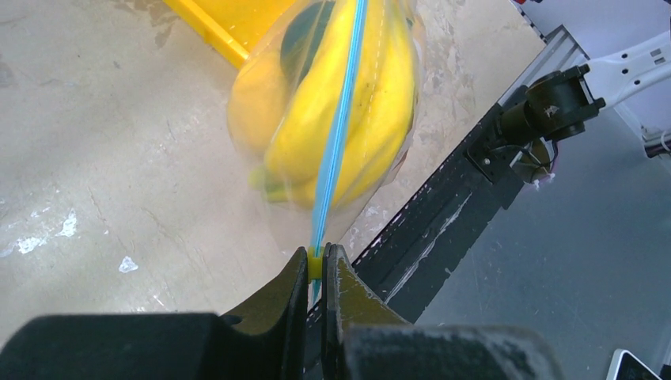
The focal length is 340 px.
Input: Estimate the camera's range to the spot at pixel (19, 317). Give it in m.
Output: The camera is 0.322 metres from the spot at pixel (19, 317).
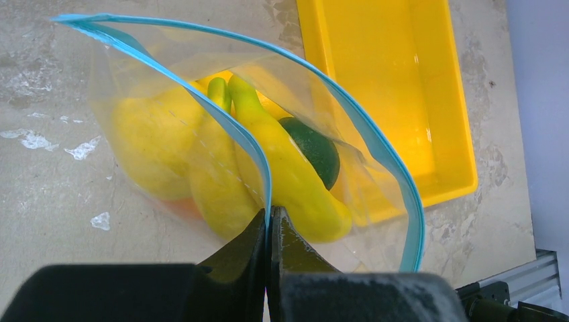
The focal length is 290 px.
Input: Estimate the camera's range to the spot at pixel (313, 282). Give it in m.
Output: The camera is 0.032 metres from the spot at pixel (313, 282).
